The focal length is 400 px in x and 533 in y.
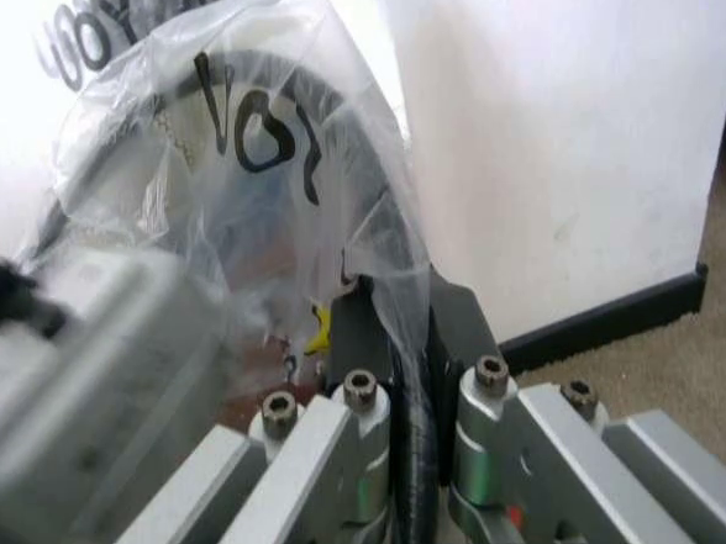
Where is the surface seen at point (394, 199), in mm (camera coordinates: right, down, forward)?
(8, -14, 104)

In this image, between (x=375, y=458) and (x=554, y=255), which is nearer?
(x=375, y=458)

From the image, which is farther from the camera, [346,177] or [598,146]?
[598,146]

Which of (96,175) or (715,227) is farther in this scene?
(715,227)

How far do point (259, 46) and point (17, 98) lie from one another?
35.0 centimetres

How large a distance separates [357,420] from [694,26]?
480 mm

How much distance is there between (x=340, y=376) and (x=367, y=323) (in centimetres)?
1.7

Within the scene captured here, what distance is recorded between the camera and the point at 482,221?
439 millimetres

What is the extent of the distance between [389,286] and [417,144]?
1.022 ft

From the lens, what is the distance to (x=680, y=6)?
14.84 inches

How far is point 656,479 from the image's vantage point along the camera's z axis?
0.069 metres

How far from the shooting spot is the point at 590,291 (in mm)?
499

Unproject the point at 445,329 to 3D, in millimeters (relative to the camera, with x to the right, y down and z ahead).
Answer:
(21, 11, 102)

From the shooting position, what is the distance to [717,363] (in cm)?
47.0

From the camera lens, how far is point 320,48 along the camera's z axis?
0.375ft

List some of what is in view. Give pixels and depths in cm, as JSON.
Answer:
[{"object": "bag", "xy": [267, 127], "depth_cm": 12.2}]

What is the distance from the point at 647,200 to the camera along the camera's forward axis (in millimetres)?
456

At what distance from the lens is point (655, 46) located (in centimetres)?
38.8
